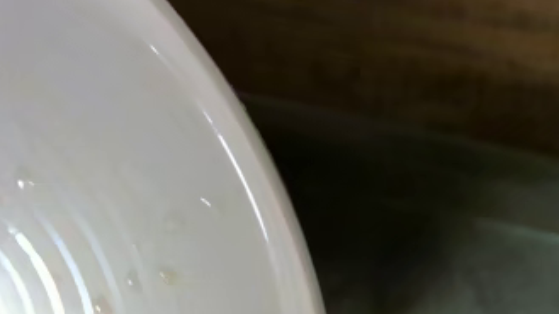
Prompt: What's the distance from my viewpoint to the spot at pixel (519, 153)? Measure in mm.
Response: 105mm

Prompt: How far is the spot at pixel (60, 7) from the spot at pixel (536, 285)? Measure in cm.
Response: 11.1cm

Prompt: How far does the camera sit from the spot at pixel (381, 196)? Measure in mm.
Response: 114mm

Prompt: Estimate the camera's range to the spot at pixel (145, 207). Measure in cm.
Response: 12.2cm

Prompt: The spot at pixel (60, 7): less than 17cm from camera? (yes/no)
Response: Yes

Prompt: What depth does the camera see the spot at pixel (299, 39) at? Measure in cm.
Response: 11.8cm

